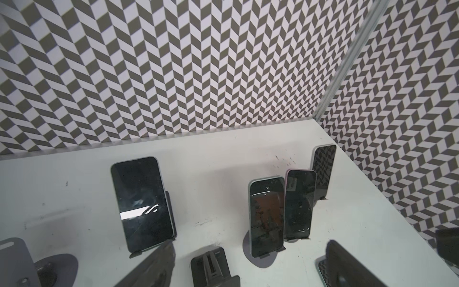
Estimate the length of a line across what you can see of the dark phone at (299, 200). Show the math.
Actual span ≈ 14.3 cm
Opposite edges: (297, 238), (301, 170)
Span in the image = sqrt((301 - 297)^2 + (238 - 170)^2) = 68 px
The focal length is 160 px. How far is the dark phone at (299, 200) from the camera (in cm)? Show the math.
Distance from the camera = focal length * actual span / span in the image = 160 * 14.3 / 68 = 33.6 cm
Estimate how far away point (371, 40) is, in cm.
57.0
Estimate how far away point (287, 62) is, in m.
0.551
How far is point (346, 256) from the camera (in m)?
0.074
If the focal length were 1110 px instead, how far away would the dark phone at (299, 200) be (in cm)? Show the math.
Distance from the camera = focal length * actual span / span in the image = 1110 * 14.3 / 68 = 233.4 cm
